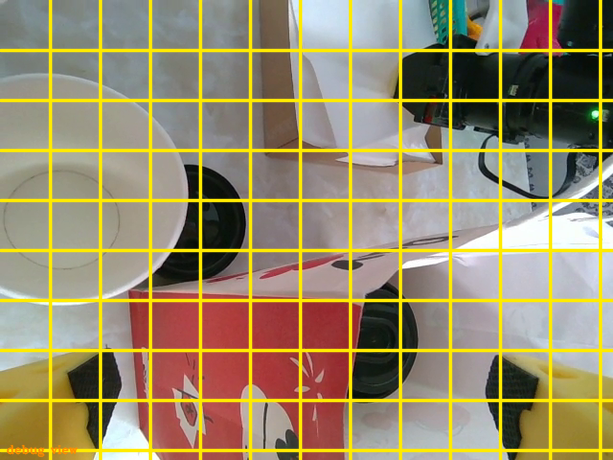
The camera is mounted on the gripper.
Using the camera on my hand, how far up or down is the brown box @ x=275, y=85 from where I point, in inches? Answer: up by 1.6 inches
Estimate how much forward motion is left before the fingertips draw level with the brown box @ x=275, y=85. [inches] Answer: 12.2 inches
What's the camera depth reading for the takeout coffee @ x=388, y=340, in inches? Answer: 10.9 inches
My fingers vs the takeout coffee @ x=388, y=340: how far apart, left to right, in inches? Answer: right by 2.5 inches
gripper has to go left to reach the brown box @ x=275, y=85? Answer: yes
